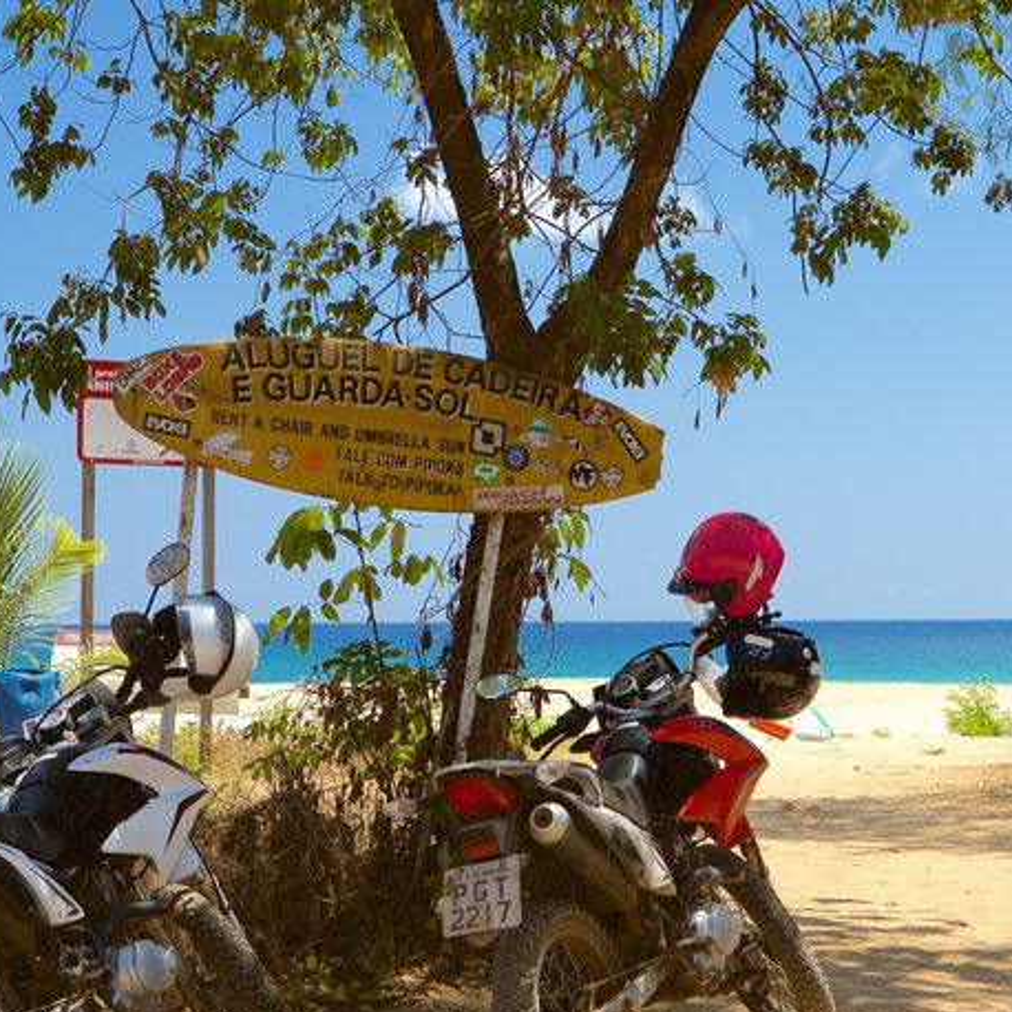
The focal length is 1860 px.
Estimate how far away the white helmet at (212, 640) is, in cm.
547.7
